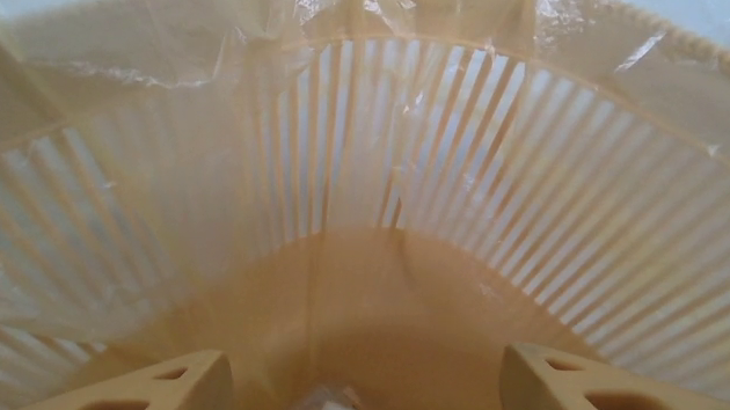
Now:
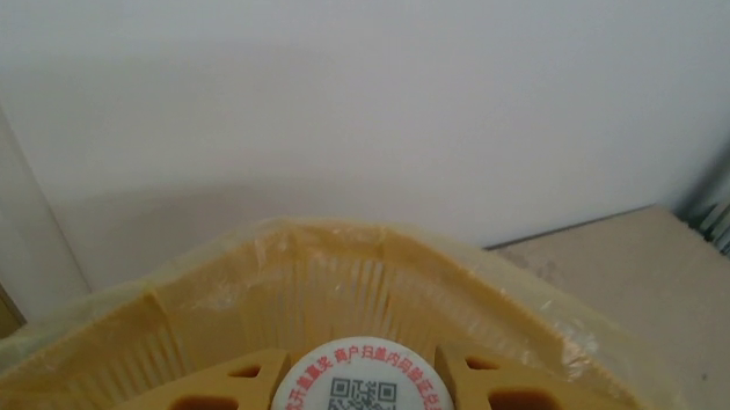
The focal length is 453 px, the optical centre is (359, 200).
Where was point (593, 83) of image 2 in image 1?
out of view
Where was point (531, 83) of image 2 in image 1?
out of view
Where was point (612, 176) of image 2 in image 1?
hidden
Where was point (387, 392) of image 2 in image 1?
moved
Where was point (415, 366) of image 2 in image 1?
moved
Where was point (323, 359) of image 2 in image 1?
moved
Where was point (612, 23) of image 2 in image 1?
out of view
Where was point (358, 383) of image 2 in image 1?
moved
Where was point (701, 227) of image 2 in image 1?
out of view
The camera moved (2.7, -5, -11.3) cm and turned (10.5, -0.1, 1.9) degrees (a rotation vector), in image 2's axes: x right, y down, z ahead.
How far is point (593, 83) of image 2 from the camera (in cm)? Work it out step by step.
Same point in image 1: out of view, so can't triangulate
Depth by eye ≈ 51.4 cm
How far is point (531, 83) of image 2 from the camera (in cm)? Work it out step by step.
Same point in image 1: out of view, so can't triangulate
Depth by eye ≈ 48.0 cm
